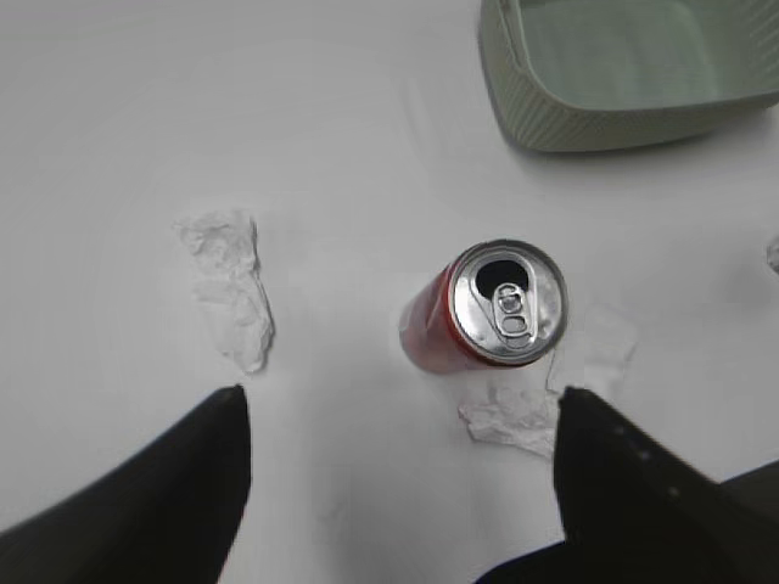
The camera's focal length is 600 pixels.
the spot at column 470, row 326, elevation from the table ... 14 cm
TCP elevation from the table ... 26 cm
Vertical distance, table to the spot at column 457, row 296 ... 14 cm
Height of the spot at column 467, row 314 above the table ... 14 cm
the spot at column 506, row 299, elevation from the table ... 14 cm
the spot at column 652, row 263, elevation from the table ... 0 cm
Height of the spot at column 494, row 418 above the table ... 3 cm
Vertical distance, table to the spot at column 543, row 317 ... 14 cm
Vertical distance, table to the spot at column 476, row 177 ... 0 cm
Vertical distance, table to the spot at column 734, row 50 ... 2 cm
